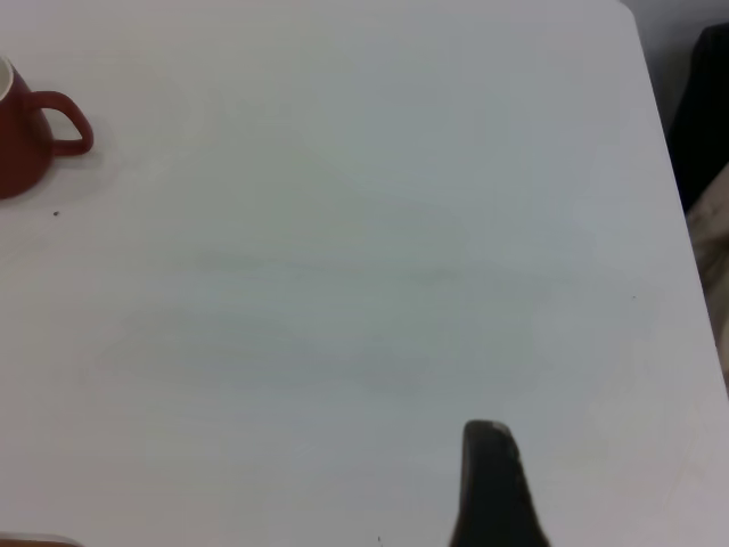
estimated depth of the red cup located at (x=17, y=137): 47.5 cm
farther object (the point at (x=530, y=120) | the point at (x=311, y=448)): the point at (x=530, y=120)
the point at (x=684, y=408) distance from viewpoint: 46.5 cm
farther item, the point at (x=616, y=229) vs the point at (x=96, y=335): the point at (x=616, y=229)
